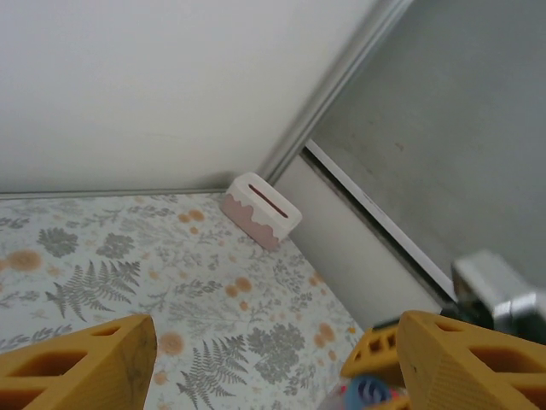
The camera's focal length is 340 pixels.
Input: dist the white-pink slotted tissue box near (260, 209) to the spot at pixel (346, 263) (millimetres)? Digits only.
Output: 338
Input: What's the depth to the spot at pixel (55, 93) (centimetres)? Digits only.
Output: 52.5
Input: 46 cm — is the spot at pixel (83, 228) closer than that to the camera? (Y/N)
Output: N
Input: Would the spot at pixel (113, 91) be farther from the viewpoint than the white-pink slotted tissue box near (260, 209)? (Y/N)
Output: N
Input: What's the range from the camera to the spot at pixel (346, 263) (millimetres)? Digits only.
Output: 975
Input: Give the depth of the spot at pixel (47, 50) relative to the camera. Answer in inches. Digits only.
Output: 18.7
